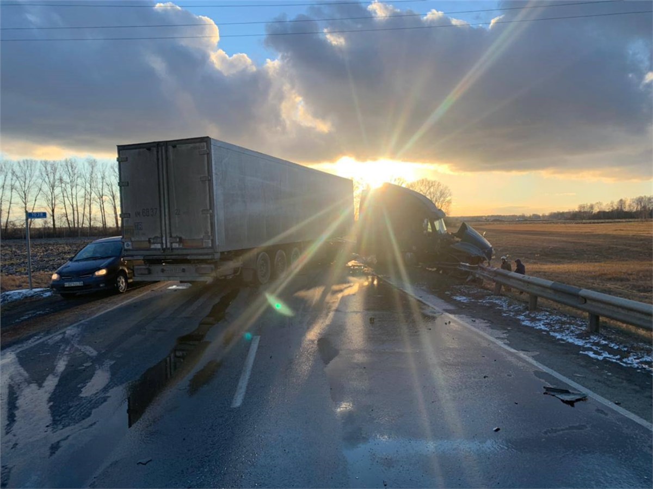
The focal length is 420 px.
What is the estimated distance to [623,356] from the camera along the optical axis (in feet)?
19.4

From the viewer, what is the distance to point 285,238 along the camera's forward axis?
15250 millimetres

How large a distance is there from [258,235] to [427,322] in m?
6.44

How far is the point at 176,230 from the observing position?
35.0 ft

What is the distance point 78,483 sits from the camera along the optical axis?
3287mm

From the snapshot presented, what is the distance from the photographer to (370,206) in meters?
19.5

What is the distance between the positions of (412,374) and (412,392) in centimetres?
56

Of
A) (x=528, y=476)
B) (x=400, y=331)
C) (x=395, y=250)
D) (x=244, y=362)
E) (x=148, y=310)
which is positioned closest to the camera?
(x=528, y=476)

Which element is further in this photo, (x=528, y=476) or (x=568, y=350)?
(x=568, y=350)

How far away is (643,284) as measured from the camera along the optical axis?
16344 mm

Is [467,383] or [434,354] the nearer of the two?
[467,383]

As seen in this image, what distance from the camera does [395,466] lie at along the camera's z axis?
3.35 m

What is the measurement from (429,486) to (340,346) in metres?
3.63

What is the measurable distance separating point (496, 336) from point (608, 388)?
7.49ft

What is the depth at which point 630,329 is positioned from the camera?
7840mm

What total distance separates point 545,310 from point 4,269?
1088 inches

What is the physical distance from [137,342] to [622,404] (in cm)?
686

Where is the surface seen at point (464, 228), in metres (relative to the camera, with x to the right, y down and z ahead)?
(5.14, -0.60, 15.75)

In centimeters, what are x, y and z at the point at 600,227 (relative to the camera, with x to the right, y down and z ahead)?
(4441, -269, 6850)

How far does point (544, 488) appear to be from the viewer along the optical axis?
305 cm

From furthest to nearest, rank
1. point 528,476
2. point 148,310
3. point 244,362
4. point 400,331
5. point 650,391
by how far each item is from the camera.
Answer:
1. point 148,310
2. point 400,331
3. point 244,362
4. point 650,391
5. point 528,476

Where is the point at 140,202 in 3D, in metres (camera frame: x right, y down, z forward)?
(-4.80, -1.07, 10.88)
